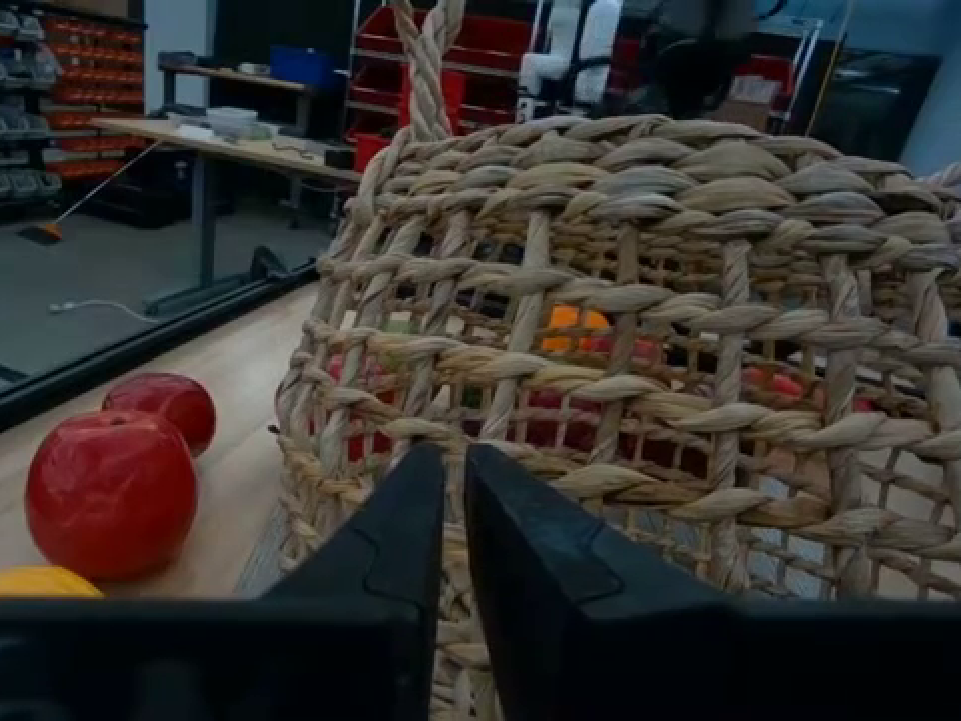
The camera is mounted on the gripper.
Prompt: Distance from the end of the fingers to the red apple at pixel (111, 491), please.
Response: Close to 22.6 cm.

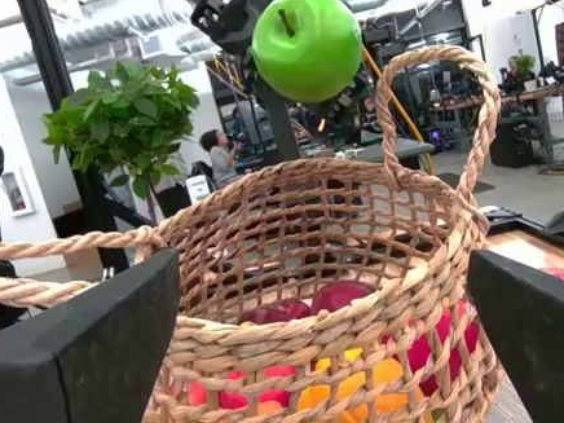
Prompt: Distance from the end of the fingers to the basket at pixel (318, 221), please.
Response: Close to 36.3 cm.

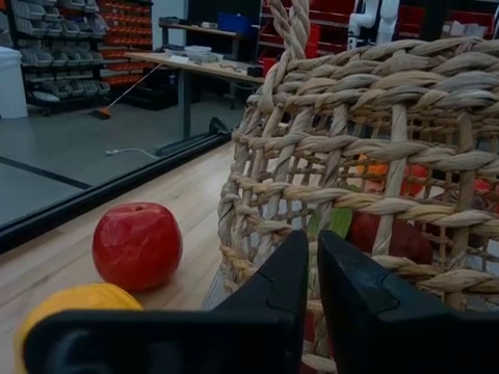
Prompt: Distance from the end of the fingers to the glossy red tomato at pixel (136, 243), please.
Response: Close to 23.6 cm.

